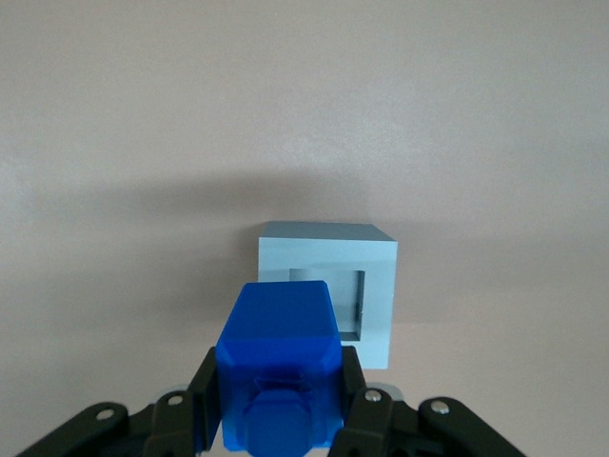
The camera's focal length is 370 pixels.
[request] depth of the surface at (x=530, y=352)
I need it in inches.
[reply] 13.6in
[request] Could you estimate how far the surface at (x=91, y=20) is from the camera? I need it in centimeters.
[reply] 28.6cm
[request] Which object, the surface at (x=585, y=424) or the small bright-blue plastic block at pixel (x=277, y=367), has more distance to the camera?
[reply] the surface at (x=585, y=424)
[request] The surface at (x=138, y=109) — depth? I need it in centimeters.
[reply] 29.8cm
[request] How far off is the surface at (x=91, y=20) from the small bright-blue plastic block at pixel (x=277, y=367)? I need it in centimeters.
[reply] 30.9cm
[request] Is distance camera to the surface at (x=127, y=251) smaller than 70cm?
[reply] yes
